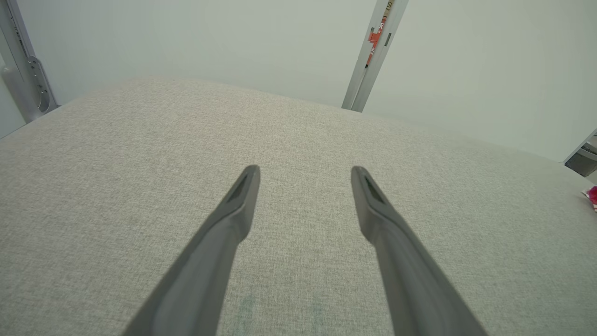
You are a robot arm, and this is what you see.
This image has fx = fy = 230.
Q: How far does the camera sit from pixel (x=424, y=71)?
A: ~70.3 cm
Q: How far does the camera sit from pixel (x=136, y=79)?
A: ~40.2 cm
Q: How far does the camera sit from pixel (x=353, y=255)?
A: ~19.6 cm
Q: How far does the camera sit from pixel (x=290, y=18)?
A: ~61.4 cm
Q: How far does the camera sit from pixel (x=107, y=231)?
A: ~16.8 cm
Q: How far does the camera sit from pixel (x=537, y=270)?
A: ~22.3 cm
